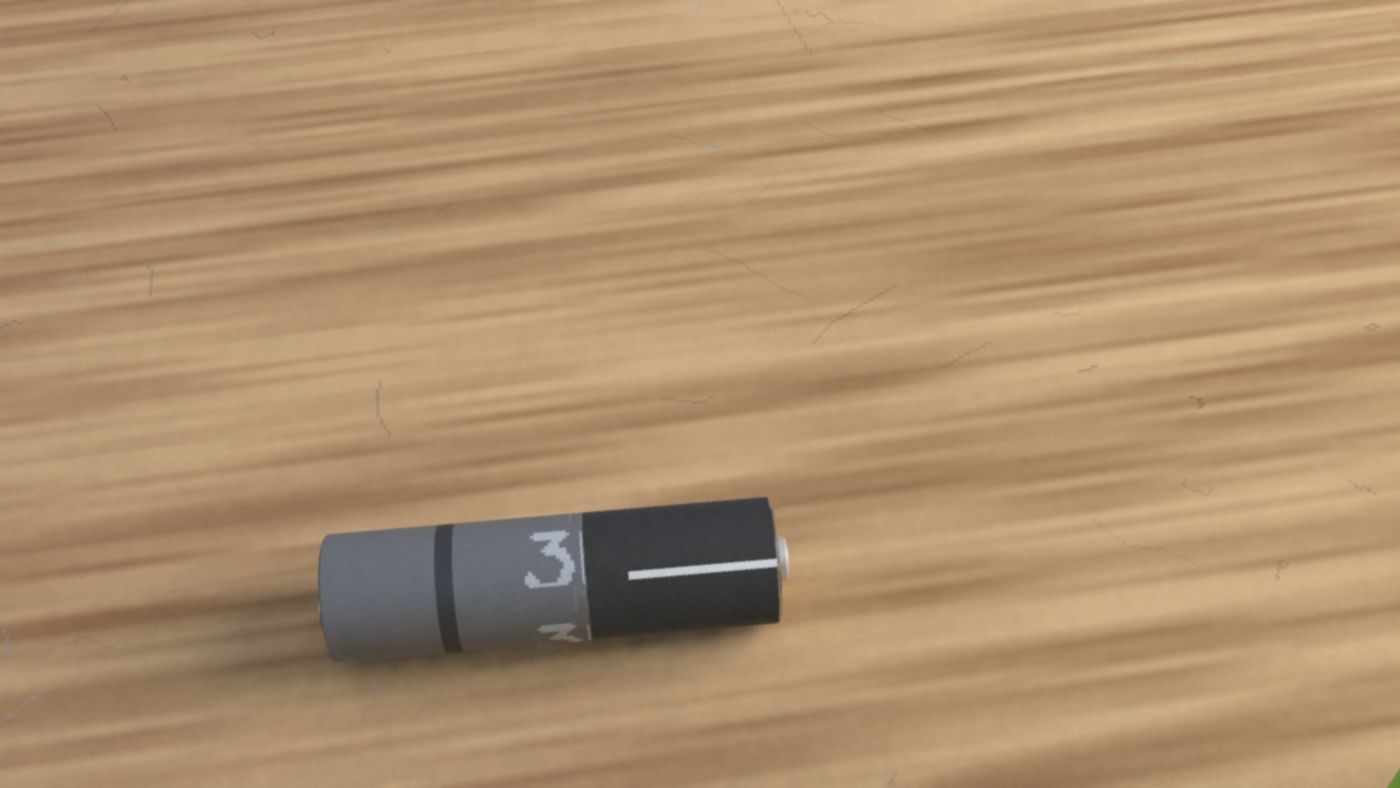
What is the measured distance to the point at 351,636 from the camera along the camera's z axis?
18.0 centimetres

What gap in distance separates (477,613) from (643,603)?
1.8 cm

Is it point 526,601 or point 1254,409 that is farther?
point 1254,409

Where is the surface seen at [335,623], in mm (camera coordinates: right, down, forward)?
(-39, 25, 179)

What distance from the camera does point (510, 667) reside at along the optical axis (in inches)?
7.42

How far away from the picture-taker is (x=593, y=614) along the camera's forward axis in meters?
0.181

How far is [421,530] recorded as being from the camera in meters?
0.185

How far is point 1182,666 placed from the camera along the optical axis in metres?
0.187

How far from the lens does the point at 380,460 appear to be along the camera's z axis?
20.8 centimetres

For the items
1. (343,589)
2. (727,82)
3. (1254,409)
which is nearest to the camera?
(343,589)

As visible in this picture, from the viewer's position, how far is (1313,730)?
18.1 cm

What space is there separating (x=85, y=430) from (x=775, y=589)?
0.304ft

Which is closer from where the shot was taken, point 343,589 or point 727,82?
point 343,589

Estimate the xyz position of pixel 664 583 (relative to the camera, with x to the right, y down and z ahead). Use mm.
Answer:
(-4, 20, 181)

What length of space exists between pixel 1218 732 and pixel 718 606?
56 millimetres

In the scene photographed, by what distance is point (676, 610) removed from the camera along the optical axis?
0.182 meters

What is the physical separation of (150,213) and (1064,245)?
128 millimetres

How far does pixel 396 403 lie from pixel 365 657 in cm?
4.1

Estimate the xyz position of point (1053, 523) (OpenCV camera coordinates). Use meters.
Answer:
(0.042, 0.015, 0.200)

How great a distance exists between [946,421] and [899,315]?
1.9cm

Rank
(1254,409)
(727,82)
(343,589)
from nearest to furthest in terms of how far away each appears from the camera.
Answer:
(343,589) → (1254,409) → (727,82)

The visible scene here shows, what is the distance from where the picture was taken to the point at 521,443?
0.685 ft
